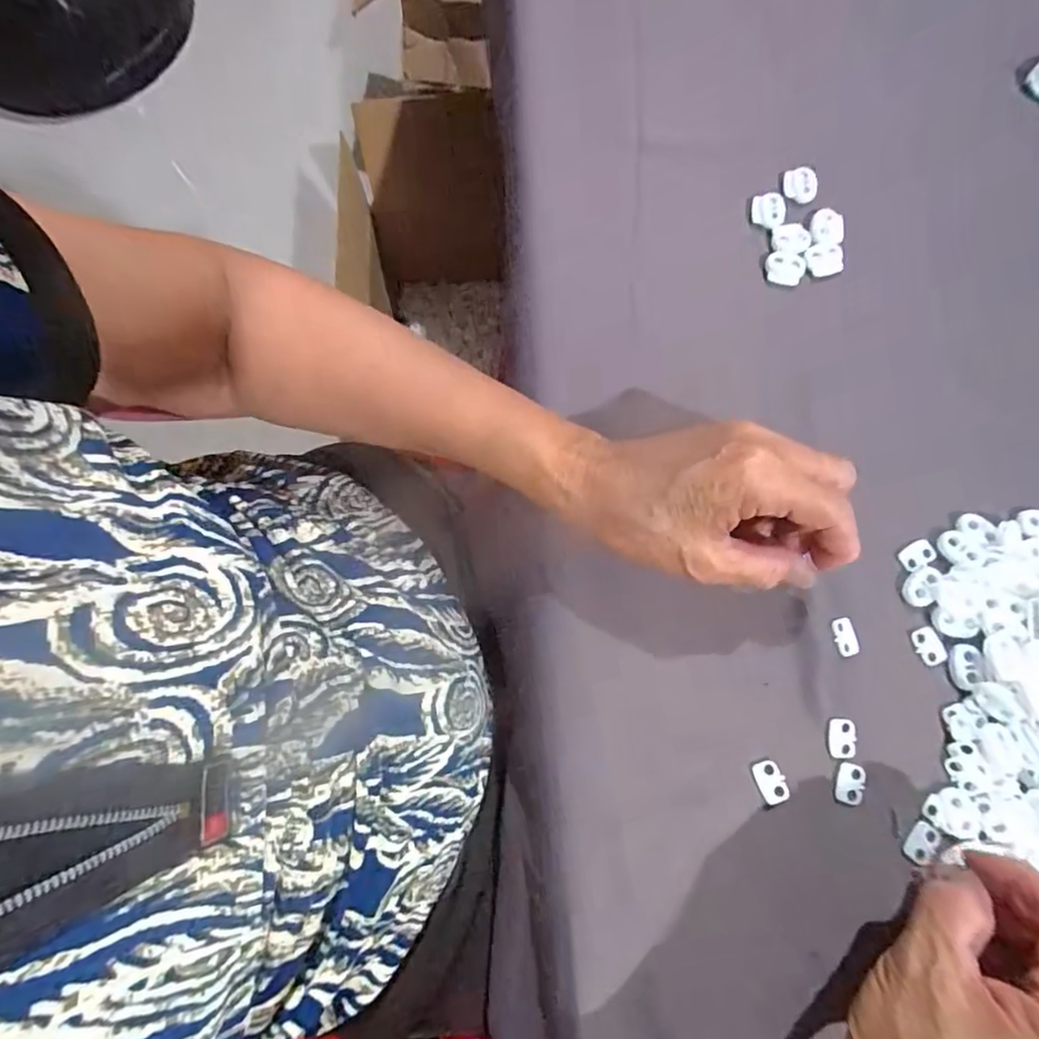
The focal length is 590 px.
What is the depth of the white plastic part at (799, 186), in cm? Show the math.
Edges: (800, 166), (800, 205)
Physical size: about 2.3 cm
Size in the image = 205 - 166 = 39 px
Depth = focal length * physical size / size in the image = 590 * 2.3 / 39 = 34.8 cm
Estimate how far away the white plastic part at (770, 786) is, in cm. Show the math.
Edges: (760, 760), (781, 804)
Physical size: about 2.4 cm
Size in the image = sqrt((781 - 760)^2 + (804 - 760)^2) = 49 px
Depth = focal length * physical size / size in the image = 590 * 2.4 / 49 = 28.9 cm
